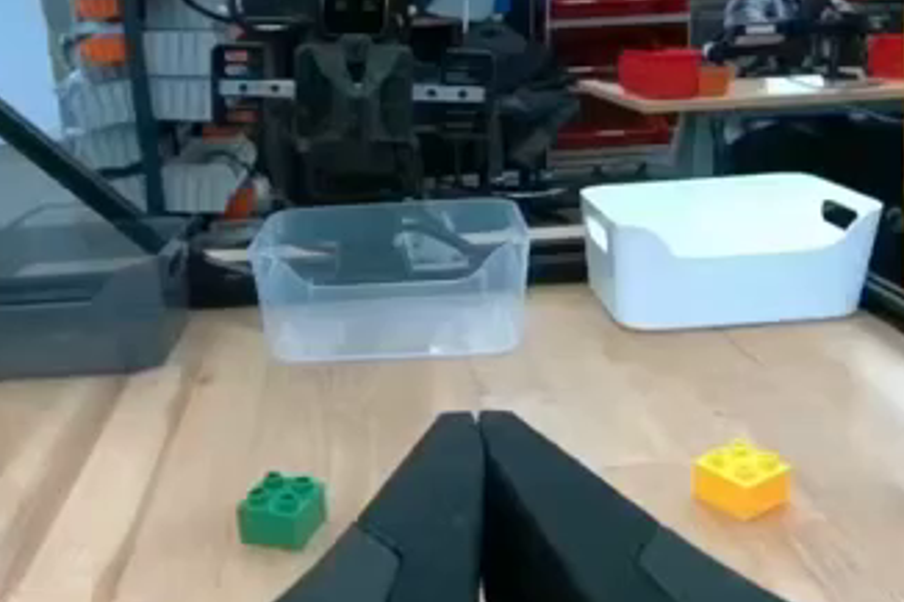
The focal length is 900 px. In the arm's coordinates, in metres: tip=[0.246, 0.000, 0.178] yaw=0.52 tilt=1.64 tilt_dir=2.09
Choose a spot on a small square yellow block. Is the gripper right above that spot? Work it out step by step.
Small square yellow block: pixel (741, 470)
Where the gripper would land: below the picture
Error right in the picture ≈ 0.139 m
Error up in the picture ≈ 0.263 m
Picture right, in the arm's axes = (cos(yaw), sin(yaw)) = (cos(0.52), sin(0.52)) = (0.868, 0.497)
Picture up, in the arm's axes = (-sin(yaw), cos(yaw)) = (-0.497, 0.868)
Move = error right × picture right + error up × picture up = 0.139 × (0.868, 0.497) + 0.263 × (-0.497, 0.868) = (-0.010, 0.297) m
Goal = tip + move = (0.246, 0.000) + (-0.010, 0.297) = (0.236, 0.297) m
Length of the move = √((-0.010)² + 0.297²) = 0.297 m
Lined up (within 0.02 m)? 0.297 ≥ 0.02, so no
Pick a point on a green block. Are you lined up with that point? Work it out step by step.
Green block: pixel (284, 500)
Where the gripper would land: below the picture
Error right in the picture ≈ -0.066 m
Error up in the picture ≈ 0.255 m
Picture right, in the arm's axes = (cos(yaw), sin(yaw)) = (cos(0.52), sin(0.52)) = (0.868, 0.497)
Picture up, in the arm's axes = (-sin(yaw), cos(yaw)) = (-0.497, 0.868)
Move = error right × picture right + error up × picture up = -0.066 × (0.868, 0.497) + 0.255 × (-0.497, 0.868) = (-0.184, 0.189) m
Goal = tip + move = (0.246, 0.000) + (-0.184, 0.189) = (0.062, 0.189) m
Length of the move = √((-0.184)² + 0.189²) = 0.264 m
Lined up (within 0.02 m)? 0.264 ≥ 0.02, so no
